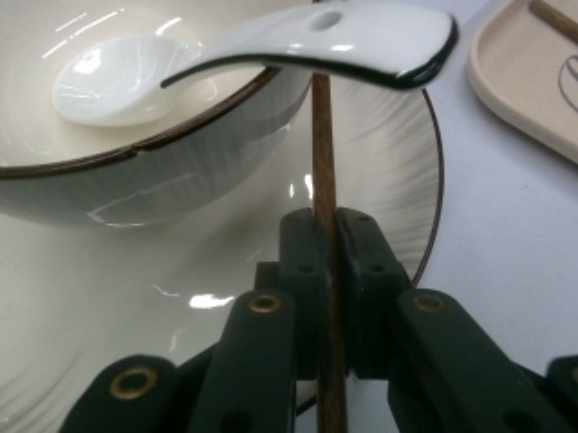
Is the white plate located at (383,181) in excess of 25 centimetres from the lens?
no
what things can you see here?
a bowl, a spoon, a plate, a thin wooden stick, part of a tray and a dark gripper
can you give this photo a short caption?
robot gripper at a table setting
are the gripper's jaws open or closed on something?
closed on something
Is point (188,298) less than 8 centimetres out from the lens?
no
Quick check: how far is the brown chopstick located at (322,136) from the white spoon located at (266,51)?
~4.6 centimetres
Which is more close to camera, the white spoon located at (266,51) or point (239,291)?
the white spoon located at (266,51)
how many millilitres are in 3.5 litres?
3500 millilitres
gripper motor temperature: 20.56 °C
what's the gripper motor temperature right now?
the gripper motor is at 20.56 °C.
